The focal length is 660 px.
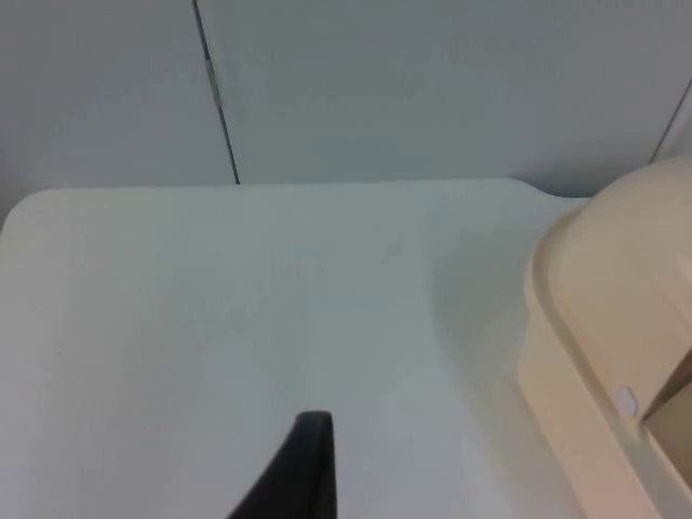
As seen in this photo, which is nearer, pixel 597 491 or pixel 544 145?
pixel 597 491

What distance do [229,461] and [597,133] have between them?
0.432 meters

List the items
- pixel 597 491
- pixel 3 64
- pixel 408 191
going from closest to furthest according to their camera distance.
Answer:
pixel 597 491, pixel 3 64, pixel 408 191

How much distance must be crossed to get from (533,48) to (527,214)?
15.9 cm

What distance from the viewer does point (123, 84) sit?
1.796 feet

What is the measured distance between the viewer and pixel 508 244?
0.609m

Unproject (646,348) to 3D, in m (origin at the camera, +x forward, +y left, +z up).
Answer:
(0.342, -0.151, -0.039)

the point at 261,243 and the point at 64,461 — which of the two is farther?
the point at 261,243

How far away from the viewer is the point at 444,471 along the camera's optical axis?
1.584 ft

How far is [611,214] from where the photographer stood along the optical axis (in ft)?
1.233

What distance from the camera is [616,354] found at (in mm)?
366

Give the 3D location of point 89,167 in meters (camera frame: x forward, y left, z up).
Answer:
(0.626, 0.244, 0.098)

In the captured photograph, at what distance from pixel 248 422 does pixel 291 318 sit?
0.319ft

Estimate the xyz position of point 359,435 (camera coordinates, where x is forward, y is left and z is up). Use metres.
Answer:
(0.499, -0.007, -0.123)

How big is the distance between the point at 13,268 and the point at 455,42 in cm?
42.7

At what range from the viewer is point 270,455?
0.346ft

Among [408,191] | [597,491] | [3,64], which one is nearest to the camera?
[597,491]

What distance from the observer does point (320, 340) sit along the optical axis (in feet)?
1.801

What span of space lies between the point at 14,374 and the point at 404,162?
0.383 meters

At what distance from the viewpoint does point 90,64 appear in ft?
1.735

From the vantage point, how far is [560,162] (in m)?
0.644

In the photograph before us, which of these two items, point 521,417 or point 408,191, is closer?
point 521,417

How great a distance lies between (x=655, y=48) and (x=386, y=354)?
32.9cm
